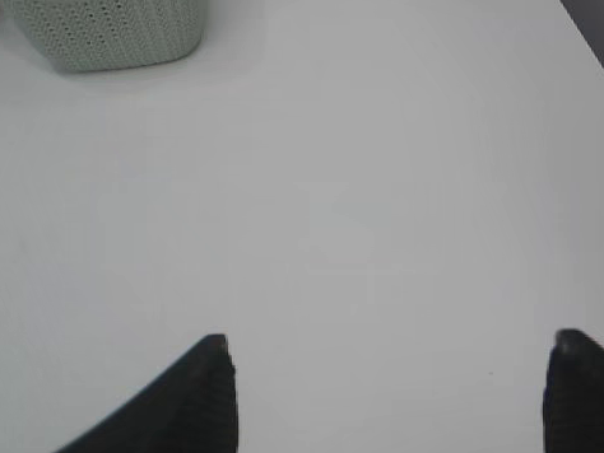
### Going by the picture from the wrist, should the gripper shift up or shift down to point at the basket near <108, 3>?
up

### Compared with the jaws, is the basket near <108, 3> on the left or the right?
left

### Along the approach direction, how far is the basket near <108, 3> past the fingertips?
0.383 m

